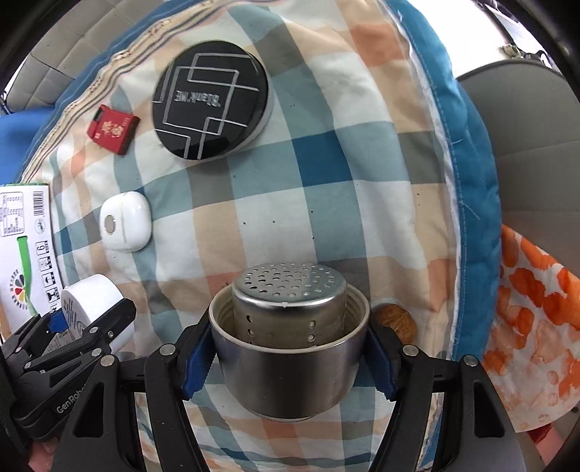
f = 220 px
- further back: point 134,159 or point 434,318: Point 134,159.
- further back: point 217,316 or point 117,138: Point 117,138.
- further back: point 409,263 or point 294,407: Point 409,263.
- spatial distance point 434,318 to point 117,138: 0.258 m.
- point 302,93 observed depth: 0.100 m.
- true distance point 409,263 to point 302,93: 0.108 m.
